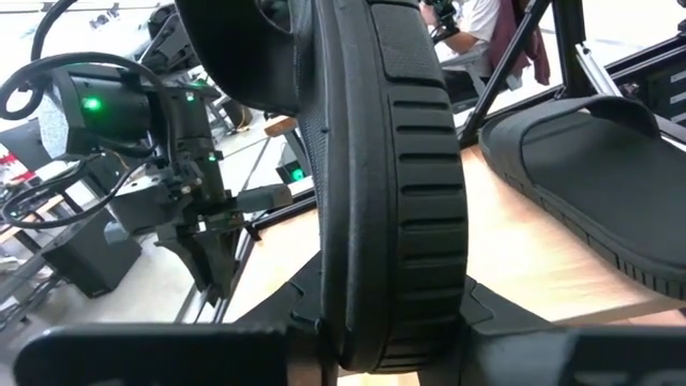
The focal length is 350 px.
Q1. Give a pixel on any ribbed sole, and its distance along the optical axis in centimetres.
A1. (413, 193), 6.3 cm

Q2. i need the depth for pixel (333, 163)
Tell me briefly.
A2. Its depth is about 6.6 cm.

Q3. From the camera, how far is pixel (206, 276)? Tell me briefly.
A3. Close to 34.8 cm.

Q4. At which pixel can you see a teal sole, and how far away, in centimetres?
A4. I can't tell, because I don't see any teal sole.

